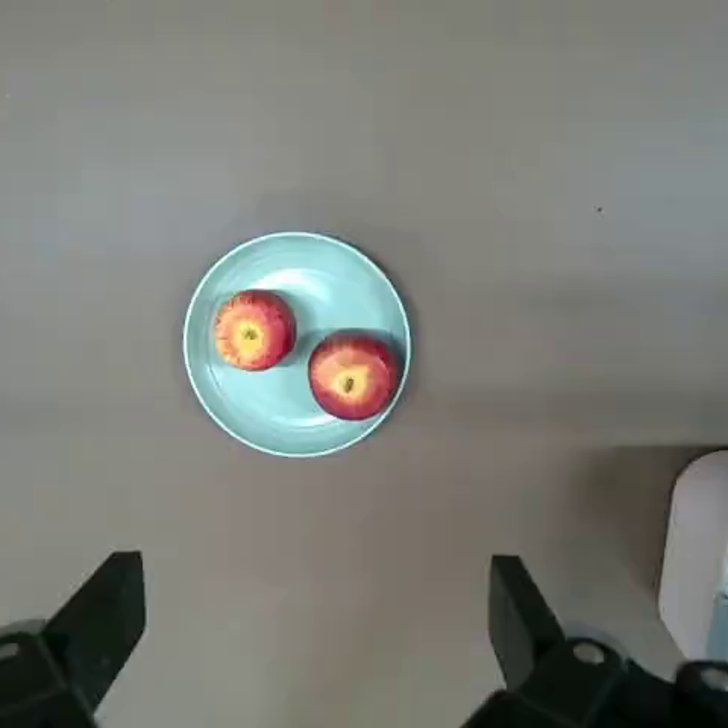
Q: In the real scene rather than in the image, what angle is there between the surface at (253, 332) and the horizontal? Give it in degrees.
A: 3°
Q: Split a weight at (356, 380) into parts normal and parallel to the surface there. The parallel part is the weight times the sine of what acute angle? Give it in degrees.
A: 3°
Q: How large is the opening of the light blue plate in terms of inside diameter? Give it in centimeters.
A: 18.8 cm
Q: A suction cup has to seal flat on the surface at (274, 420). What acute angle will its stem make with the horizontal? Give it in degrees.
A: 77°
